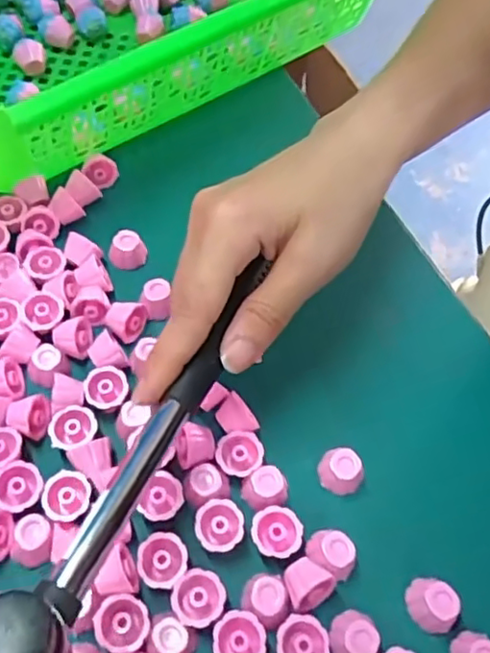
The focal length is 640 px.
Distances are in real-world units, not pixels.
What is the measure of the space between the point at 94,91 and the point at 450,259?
1.063 m

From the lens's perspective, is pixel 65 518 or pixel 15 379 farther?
pixel 15 379

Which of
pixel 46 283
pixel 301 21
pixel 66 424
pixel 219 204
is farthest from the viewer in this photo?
pixel 301 21

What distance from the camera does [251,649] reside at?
0.827ft

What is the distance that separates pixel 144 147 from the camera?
1.241 feet

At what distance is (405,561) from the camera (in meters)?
0.288

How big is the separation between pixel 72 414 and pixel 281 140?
0.233 m

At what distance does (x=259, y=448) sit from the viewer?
291 millimetres

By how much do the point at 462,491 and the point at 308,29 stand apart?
29.6 centimetres

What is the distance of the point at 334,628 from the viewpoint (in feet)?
0.873

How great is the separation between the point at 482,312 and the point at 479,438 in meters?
0.131

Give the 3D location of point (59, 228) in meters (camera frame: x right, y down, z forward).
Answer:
(-0.104, -0.056, 0.347)

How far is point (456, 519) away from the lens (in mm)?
308

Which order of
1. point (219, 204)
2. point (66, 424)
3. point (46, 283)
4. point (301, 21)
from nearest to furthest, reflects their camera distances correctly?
point (219, 204) < point (66, 424) < point (46, 283) < point (301, 21)

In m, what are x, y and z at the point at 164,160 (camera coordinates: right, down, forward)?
(-0.049, -0.102, 0.381)

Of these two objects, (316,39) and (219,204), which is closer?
(219,204)

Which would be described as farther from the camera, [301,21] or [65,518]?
[301,21]

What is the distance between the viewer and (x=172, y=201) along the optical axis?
38.2cm

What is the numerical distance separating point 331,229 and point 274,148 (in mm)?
184

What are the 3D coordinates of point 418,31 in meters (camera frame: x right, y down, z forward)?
(0.096, -0.165, 0.349)

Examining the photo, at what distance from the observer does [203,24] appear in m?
0.325

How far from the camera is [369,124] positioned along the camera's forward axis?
0.285 m

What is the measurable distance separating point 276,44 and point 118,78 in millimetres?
137
